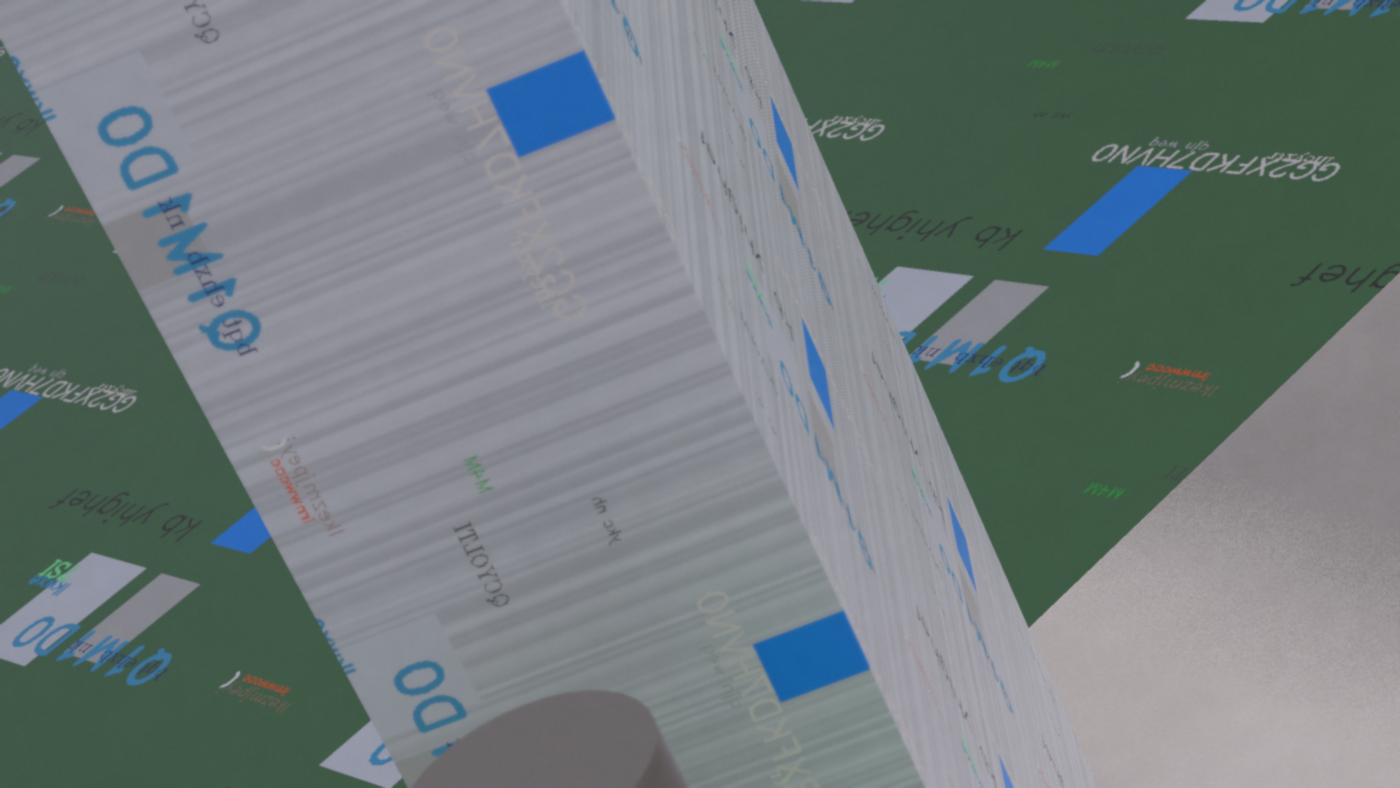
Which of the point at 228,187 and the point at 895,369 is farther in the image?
the point at 895,369

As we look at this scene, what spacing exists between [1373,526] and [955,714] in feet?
0.78

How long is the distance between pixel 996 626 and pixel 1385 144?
5.306 ft

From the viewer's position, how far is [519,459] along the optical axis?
1.387ft

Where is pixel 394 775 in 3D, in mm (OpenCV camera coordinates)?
(-165, 206, 2011)

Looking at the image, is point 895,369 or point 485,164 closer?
point 485,164

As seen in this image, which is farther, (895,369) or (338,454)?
(895,369)

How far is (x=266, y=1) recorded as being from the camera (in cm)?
39.6

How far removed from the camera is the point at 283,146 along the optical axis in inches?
15.90

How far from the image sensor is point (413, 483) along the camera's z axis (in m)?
0.42

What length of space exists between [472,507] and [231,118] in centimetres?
5.4

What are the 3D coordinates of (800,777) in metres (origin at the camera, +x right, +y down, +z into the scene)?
(0.012, 0.046, 0.444)

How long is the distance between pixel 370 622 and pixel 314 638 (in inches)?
69.38

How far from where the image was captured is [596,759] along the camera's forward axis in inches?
15.28

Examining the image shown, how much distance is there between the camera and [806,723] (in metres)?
0.44

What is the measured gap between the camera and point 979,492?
201.8 cm

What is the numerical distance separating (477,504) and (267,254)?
39 millimetres

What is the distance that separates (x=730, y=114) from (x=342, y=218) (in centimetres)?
11.2

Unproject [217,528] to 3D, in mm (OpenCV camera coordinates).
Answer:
(-305, 85, 2357)

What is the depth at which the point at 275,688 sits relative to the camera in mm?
2147

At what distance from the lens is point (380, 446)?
0.42 m
